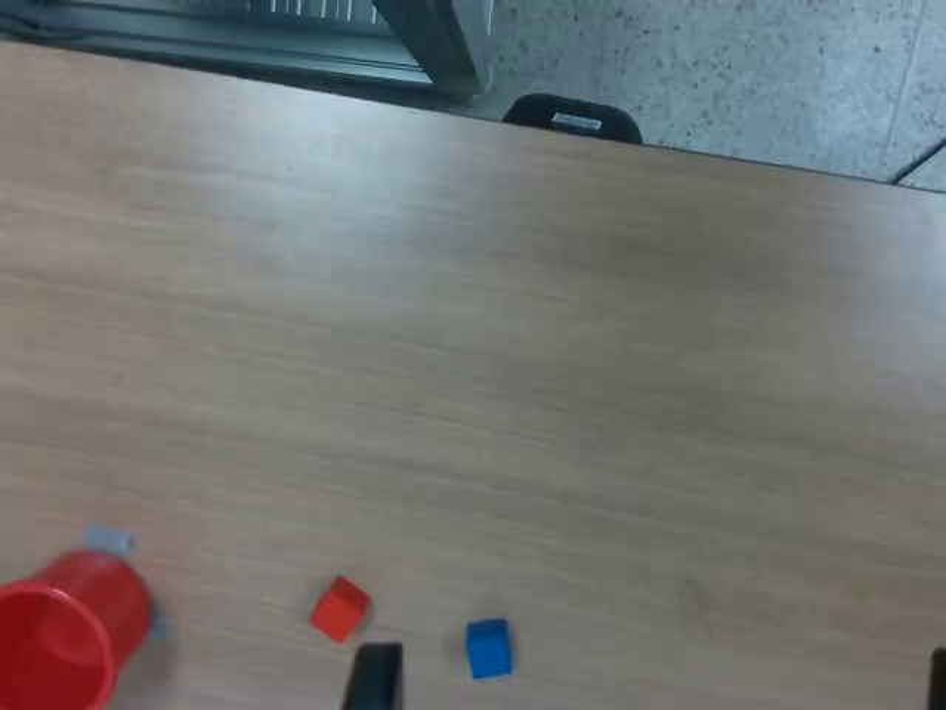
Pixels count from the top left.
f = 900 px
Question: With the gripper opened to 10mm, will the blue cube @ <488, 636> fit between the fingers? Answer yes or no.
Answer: No.

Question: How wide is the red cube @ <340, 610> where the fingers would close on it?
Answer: 28mm.

